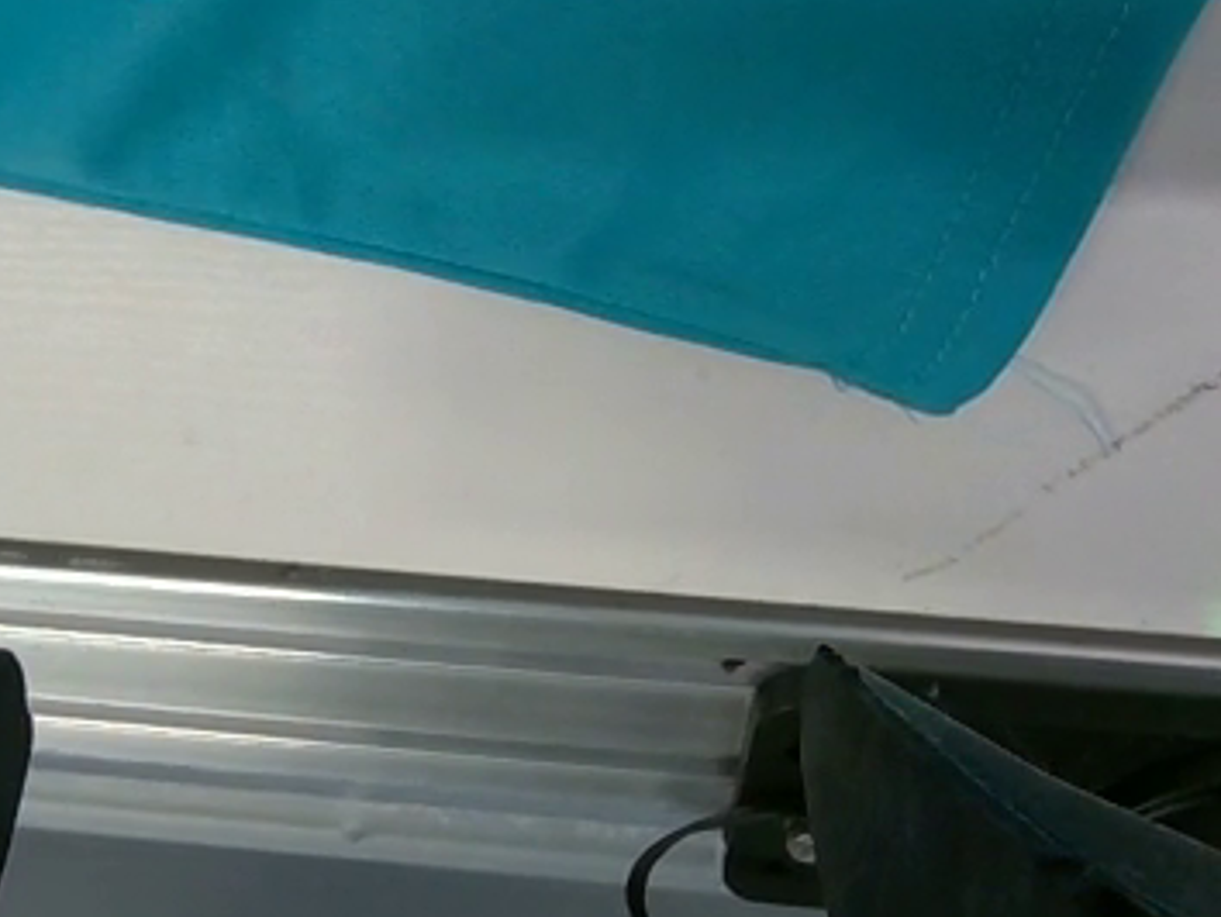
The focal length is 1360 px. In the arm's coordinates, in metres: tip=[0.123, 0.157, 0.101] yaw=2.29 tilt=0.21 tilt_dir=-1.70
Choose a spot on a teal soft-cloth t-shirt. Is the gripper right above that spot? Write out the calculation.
Teal soft-cloth t-shirt: pixel (746, 25)
Going straight down, the gripper lands at: (505, 265)
Error right in the image ≈ 0.032 m
Error up in the image ≈ 0.040 m
Image right, in the arm's axes = (cos(yaw), sin(yaw)) = (cos(2.29), sin(2.29)) = (-0.659, 0.752)
Image up, in the arm's axes = (-sin(yaw), cos(yaw)) = (-0.752, -0.659)
Move = error right × image right + error up × image up = 0.032 × (-0.659, 0.752) + 0.040 × (-0.752, -0.659) = (-0.051, -0.002) m
New position = tip + move = (0.123, 0.157) + (-0.051, -0.002) = (0.072, 0.155) m
Distance to move = √((-0.051)² + (-0.002)²) = 0.051 m
Lined up (within 0.02 m)? 0.051 ≥ 0.02, so no
